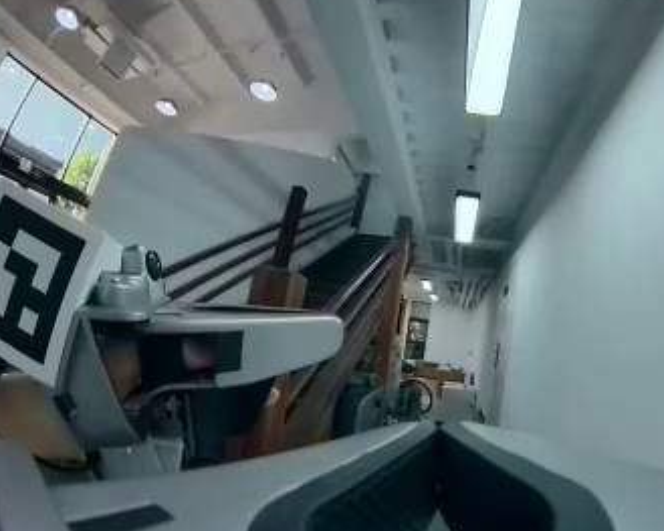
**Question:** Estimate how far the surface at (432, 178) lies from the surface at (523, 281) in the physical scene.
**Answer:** 4.3 feet.

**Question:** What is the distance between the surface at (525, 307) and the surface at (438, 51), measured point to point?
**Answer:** 6.6 feet.

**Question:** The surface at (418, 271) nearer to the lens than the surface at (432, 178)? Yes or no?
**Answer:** No.

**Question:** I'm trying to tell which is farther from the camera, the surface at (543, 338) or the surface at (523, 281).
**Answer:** The surface at (523, 281).

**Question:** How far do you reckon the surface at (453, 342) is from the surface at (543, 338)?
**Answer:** 11.6 feet.

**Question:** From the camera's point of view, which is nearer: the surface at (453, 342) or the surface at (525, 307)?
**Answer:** The surface at (525, 307).

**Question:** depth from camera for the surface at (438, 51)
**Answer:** 4.5 feet.

